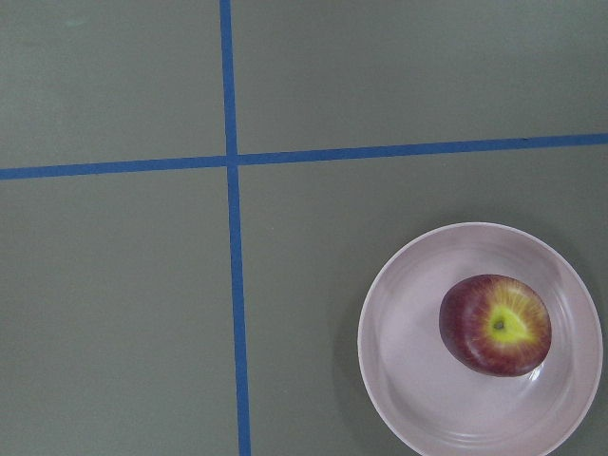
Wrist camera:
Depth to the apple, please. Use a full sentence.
Measured from the camera, the apple is 31.7 cm away.

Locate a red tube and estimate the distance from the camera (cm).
I don't see a red tube.

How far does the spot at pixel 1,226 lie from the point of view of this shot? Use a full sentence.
Measured from the camera, the spot at pixel 1,226 is 40.0 cm away.

